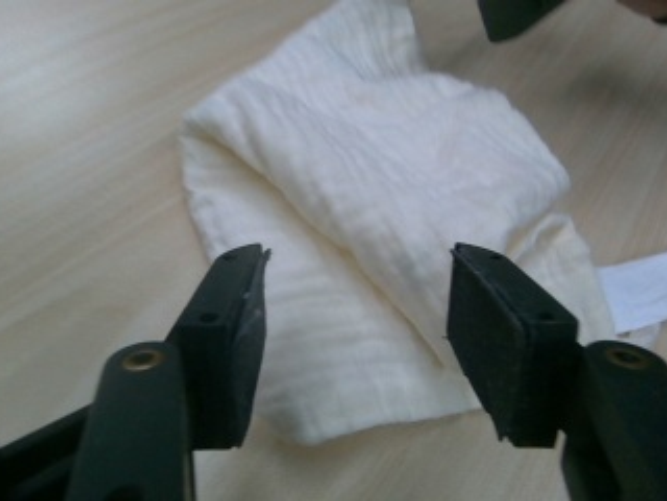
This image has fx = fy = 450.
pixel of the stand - Can't see any stand.
